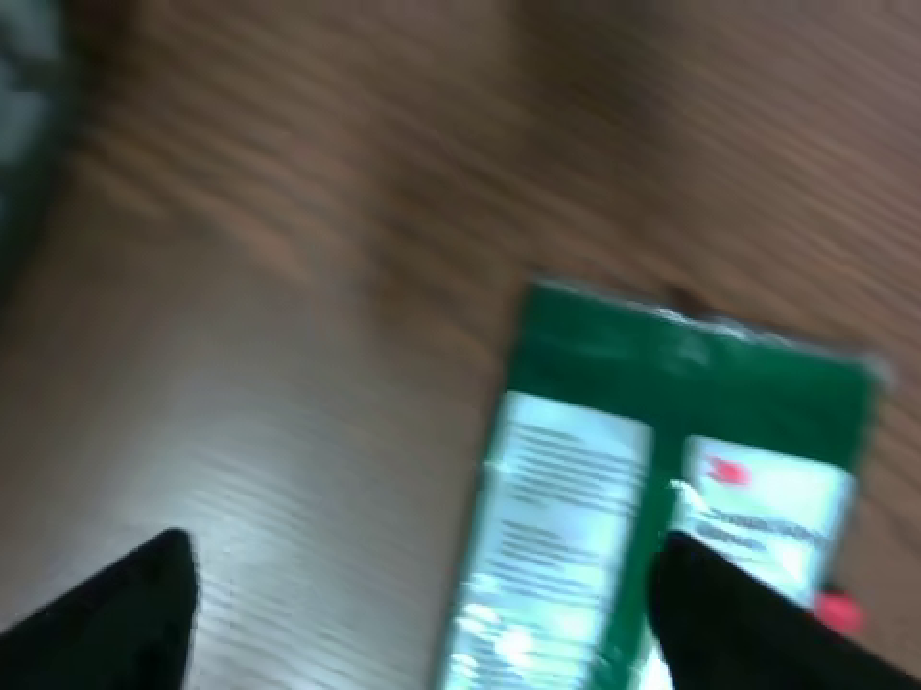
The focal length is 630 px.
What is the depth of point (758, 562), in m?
0.224
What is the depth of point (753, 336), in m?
0.231
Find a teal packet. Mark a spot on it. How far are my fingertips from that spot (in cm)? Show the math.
Where the fingertips would meet: pixel (412, 566), depth ~ 9.5 cm
Teal packet: pixel (685, 420), depth ~ 22.6 cm
Ahead = object depth - fingertip depth = 22.6 - 9.5 = 13.1 cm
Right of the fingertips ~ 9.8 cm
Down from the fingertips ~ -0.7 cm
Total distance = sqrt(ahead**2 + right**2 + down**2) = sqrt(13.1**2 + 9.8**2 + (-0.7)**2) = 16.4 cm
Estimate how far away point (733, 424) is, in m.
0.226
